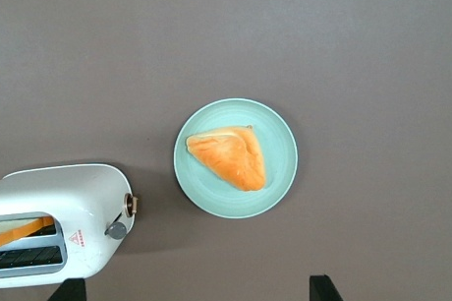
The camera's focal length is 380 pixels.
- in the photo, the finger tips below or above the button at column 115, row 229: below
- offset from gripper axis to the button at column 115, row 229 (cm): left 14; down 11
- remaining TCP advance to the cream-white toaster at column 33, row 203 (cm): 33
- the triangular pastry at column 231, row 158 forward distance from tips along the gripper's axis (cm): 44
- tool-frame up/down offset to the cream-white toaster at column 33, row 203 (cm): down 7
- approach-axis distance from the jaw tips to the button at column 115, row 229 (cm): 34
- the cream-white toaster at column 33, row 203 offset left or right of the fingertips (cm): left 24
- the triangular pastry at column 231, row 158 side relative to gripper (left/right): right
